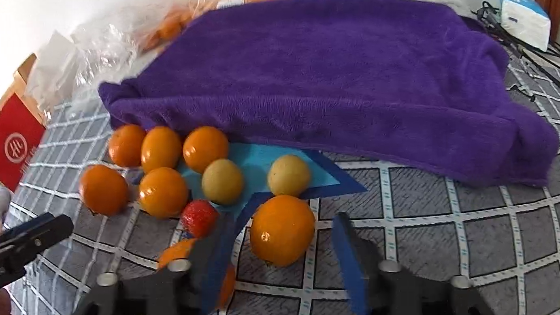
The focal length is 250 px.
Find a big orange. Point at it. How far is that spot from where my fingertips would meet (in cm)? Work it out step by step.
Where the fingertips would meet: pixel (286, 223), depth ~ 12.9 cm
Big orange: pixel (282, 228), depth ~ 10.9 cm
Forward = object depth - fingertip depth = 10.9 - 12.9 = -2.0 cm
Right of the fingertips ~ -0.2 cm
Down from the fingertips ~ -0.3 cm
Distance = sqrt(forward**2 + right**2 + down**2) = sqrt((-2.0)**2 + (-0.2)**2 + (-0.3)**2) = 2.0 cm
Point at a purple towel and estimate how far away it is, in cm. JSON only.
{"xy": [395, 80], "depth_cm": 18.8}
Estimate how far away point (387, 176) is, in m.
0.143
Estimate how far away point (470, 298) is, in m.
0.050
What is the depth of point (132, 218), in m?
0.155
